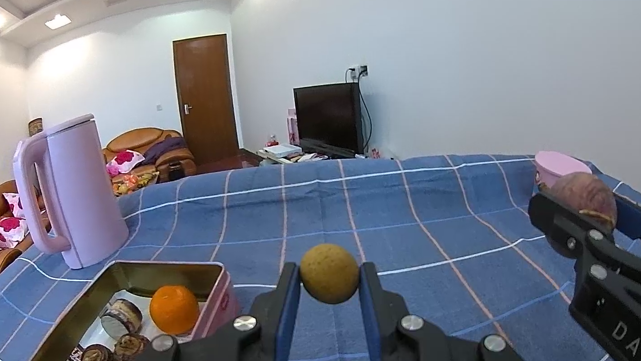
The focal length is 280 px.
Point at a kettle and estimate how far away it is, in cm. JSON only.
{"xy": [102, 221], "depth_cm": 30.9}
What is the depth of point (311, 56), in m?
2.015
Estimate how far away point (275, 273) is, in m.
0.276
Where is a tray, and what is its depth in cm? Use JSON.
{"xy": [134, 280], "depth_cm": 23.3}
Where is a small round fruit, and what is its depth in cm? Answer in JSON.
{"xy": [330, 270], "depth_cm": 10.9}
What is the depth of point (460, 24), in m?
0.951
